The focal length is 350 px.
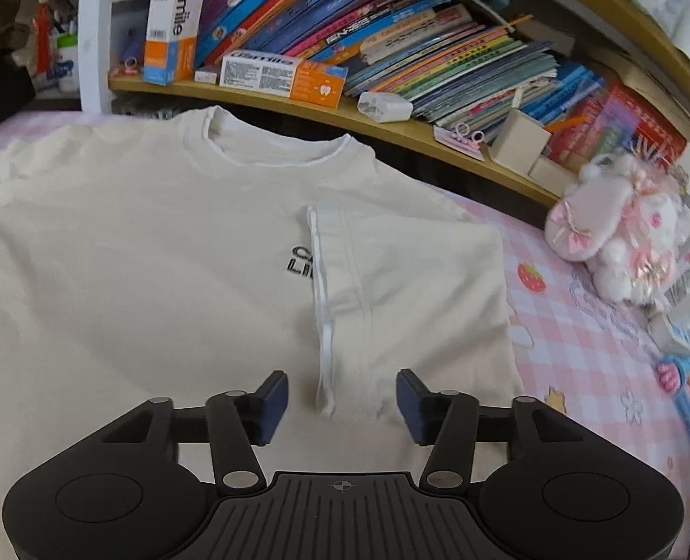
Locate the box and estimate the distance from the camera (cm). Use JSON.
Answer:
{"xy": [173, 24], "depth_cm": 27.4}

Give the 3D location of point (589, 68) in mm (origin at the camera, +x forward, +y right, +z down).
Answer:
(344, 357, -315)

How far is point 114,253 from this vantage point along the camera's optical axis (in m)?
0.20

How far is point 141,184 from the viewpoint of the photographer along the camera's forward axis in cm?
25.6

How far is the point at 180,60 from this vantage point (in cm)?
32.3

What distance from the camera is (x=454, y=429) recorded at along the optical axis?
0.252 feet

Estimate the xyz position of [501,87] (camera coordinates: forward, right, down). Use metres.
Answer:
(0.361, 0.197, -0.247)

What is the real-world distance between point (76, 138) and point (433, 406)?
16.85 inches

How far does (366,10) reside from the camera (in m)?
0.31

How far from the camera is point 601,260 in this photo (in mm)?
327

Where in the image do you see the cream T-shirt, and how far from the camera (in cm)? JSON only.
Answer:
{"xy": [157, 262], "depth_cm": 20.9}

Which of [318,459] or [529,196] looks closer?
[318,459]

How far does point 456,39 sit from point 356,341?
1.235 ft

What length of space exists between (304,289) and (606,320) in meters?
0.34

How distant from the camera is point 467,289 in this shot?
26.8cm

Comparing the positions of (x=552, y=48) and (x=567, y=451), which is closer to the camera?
(x=567, y=451)

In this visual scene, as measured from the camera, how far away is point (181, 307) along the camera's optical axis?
19.3 centimetres

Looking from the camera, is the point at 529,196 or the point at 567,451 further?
the point at 529,196

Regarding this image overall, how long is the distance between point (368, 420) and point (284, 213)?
17.0 cm
